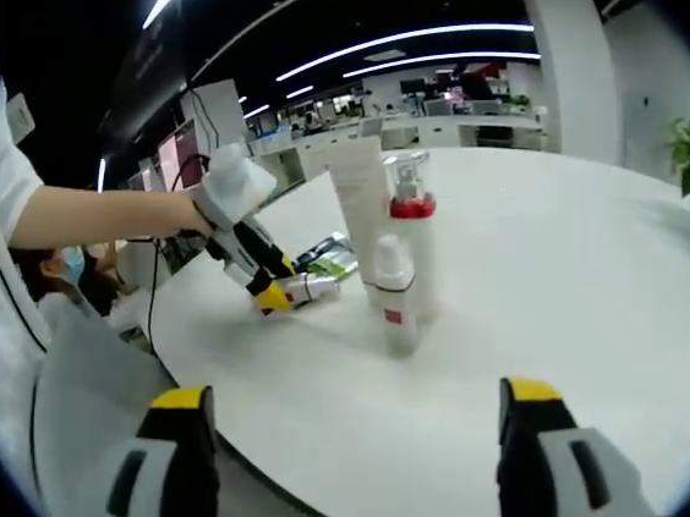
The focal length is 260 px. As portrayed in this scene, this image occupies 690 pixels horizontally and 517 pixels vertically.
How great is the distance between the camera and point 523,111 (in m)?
3.335

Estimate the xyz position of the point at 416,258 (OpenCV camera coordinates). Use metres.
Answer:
(0.063, 0.000, 0.221)

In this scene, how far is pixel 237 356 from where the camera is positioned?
28.1 centimetres

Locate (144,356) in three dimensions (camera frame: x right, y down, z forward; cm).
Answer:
(-32.8, 15.2, 29.9)

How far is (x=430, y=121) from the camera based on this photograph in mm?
2202

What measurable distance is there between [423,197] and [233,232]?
7.96 inches

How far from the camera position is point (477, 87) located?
314.3 centimetres

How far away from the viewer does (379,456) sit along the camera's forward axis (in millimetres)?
151

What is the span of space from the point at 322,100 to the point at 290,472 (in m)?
5.845

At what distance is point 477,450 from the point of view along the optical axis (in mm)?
130

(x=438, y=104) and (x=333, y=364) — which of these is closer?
(x=333, y=364)

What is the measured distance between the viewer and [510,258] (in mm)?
300

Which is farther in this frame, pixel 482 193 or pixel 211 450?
pixel 482 193

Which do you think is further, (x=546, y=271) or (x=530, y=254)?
(x=530, y=254)

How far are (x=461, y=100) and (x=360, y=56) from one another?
7.968 feet

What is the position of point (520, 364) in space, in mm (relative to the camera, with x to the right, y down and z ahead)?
(158, 95, 177)

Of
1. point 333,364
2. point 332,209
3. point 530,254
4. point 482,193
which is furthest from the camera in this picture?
point 332,209

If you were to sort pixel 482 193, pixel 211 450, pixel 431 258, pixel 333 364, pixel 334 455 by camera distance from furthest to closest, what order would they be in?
pixel 482 193 > pixel 333 364 > pixel 431 258 > pixel 334 455 > pixel 211 450

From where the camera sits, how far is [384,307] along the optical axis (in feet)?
0.676

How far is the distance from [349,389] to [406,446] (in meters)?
0.078

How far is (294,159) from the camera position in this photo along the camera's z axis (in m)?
3.709

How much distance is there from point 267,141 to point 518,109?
4.460m

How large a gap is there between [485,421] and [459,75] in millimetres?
5182
